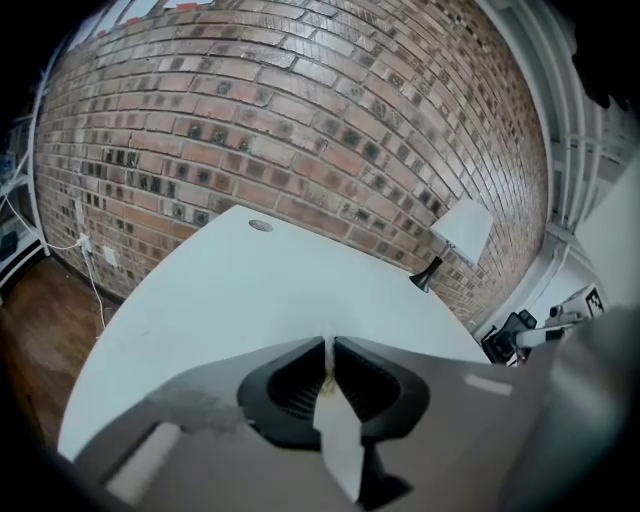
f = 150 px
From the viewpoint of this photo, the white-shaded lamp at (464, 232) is 15 inches away.
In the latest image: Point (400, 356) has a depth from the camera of 3 inches.
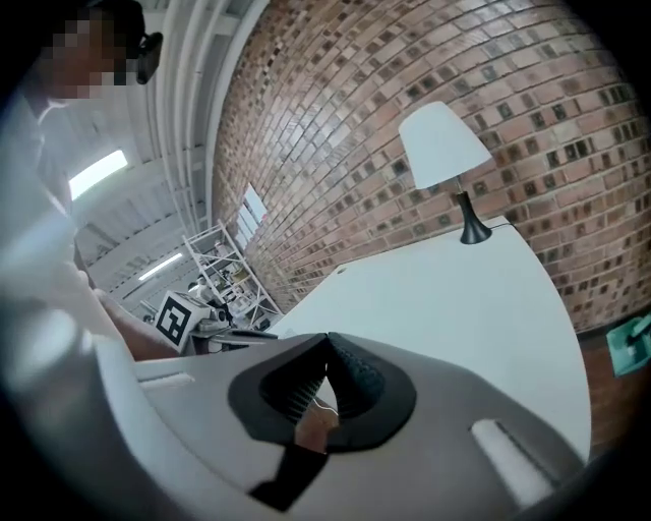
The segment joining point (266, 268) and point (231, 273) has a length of 34 inches.
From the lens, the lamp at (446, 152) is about 9 inches away.
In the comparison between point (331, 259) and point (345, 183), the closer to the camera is point (345, 183).
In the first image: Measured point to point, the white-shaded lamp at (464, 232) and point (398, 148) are 13 inches apart.
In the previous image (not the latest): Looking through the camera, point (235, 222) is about 11 inches away.
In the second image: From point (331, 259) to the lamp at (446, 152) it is 31 inches.
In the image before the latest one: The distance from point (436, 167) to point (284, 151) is 20 inches.
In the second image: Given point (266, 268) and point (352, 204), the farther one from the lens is point (266, 268).
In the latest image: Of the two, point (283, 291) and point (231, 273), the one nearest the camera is point (283, 291).
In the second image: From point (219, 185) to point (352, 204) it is 73 inches.
